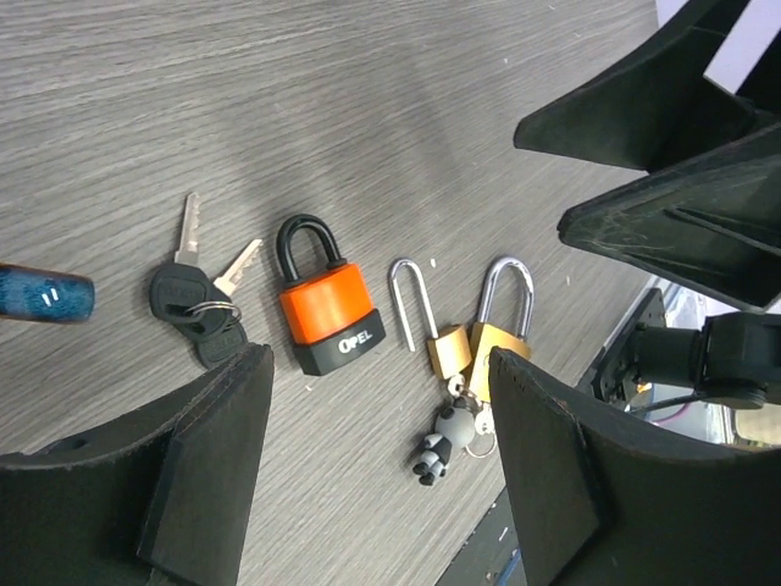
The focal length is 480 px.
Operator: How far ahead along the tool axis is the orange padlock from the TCP? Reply in plain English.
Robot: Still 2.2 inches.
Operator: Is the orange padlock leftward or rightward of the gripper? Reply in plain English.
Robot: The answer is left.
